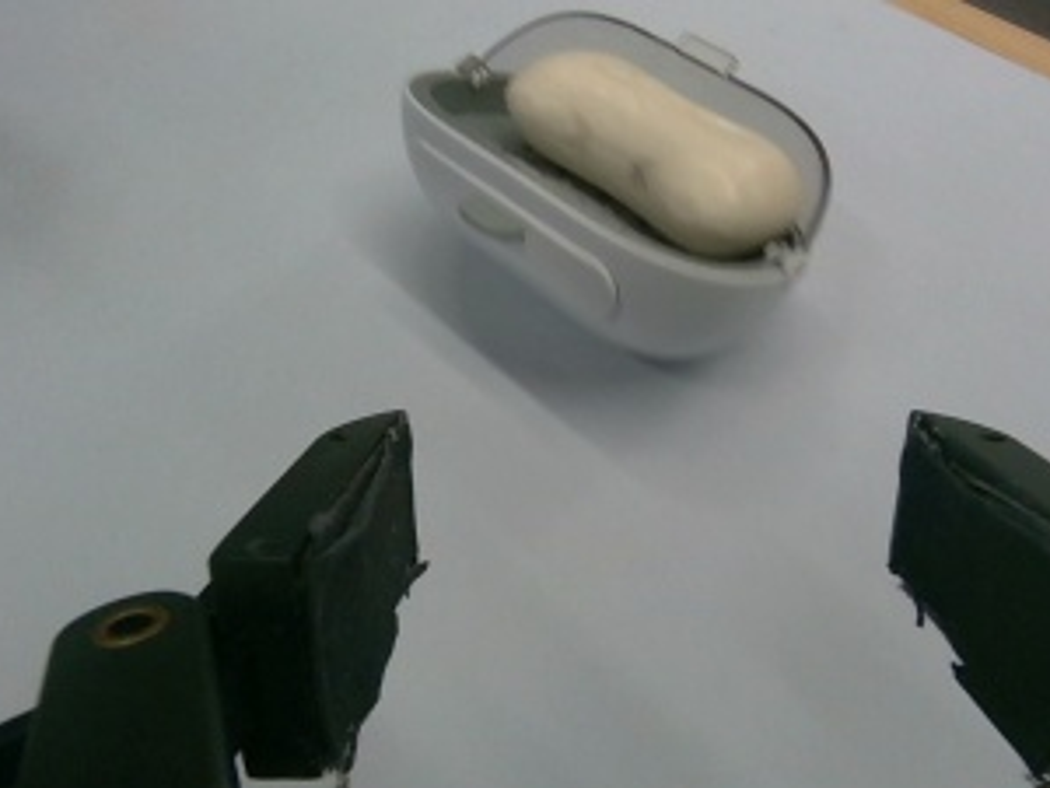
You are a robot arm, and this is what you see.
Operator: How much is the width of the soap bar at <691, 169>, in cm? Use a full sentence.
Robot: In reality, the soap bar at <691, 169> is 3.3 centimetres wide.
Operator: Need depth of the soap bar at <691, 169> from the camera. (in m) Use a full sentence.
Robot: Relative to the camera, the soap bar at <691, 169> sits at a depth of 0.200 metres.
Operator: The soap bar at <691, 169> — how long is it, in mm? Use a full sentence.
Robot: Judging from the image, the soap bar at <691, 169> is about 87 millimetres long.
